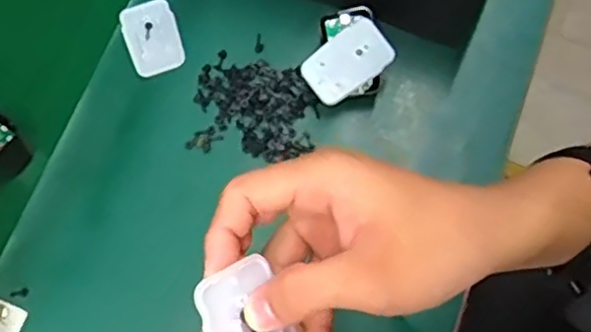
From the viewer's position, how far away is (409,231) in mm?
286

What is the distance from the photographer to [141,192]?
53.8 cm

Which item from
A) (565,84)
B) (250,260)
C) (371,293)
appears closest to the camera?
(371,293)

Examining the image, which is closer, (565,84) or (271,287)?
(271,287)

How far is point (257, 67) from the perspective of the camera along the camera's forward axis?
56.1 cm

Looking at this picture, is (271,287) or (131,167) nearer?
(271,287)

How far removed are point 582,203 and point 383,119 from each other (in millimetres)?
243

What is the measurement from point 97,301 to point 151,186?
0.098 metres

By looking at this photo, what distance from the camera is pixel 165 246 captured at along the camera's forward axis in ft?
1.742

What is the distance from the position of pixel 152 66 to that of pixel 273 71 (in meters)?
0.102

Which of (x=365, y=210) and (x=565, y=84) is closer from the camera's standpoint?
(x=365, y=210)

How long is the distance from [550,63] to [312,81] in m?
0.991

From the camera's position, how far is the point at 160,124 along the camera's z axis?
55.0 centimetres

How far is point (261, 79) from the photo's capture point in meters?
0.557

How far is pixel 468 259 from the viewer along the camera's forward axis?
29.3cm

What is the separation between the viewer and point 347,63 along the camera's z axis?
0.530 metres

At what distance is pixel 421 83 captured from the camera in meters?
0.558

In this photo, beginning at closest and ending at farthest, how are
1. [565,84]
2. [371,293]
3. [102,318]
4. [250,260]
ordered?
1. [371,293]
2. [250,260]
3. [102,318]
4. [565,84]

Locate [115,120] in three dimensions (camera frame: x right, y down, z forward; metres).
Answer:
(-0.147, -0.037, 0.549)

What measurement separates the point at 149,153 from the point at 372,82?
188 mm

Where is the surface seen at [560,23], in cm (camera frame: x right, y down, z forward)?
(55.0, -29.6, 139.8)

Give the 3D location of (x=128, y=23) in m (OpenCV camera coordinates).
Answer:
(-0.143, -0.123, 0.575)

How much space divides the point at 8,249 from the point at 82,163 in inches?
3.44
